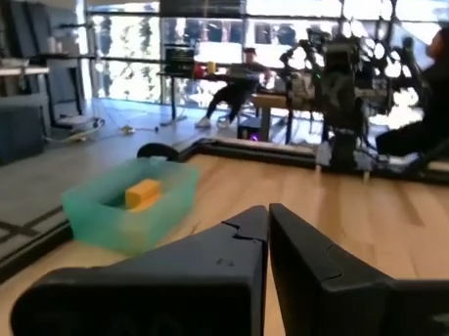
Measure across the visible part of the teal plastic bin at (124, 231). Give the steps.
Actual size: about 19.3 cm
Edges: (75, 236), (197, 177)
Apparent size = sqrt((197 - 75)^2 + (236 - 177)^2) = 136 px
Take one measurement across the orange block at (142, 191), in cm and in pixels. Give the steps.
Actual size: about 6.1 cm
Edges: (125, 201), (159, 183)
Apparent size = sqrt((159 - 125)^2 + (201 - 183)^2) = 38 px
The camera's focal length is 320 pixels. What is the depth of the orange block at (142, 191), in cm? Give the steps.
Distance = focal length * actual size / apparent size = 320 * 6.1 / 38 = 51.4 cm
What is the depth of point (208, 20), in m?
4.227
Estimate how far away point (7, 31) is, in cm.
346.9
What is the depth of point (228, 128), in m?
4.368
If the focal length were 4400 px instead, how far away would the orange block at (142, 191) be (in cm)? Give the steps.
Distance = focal length * actual size / apparent size = 4400 * 6.1 / 38 = 706.3 cm
